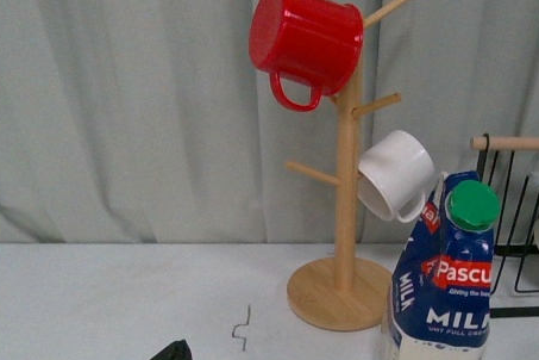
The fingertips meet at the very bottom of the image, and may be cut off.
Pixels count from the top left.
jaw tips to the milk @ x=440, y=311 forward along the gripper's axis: 16 cm
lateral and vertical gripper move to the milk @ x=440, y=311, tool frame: right 6 cm and down 12 cm
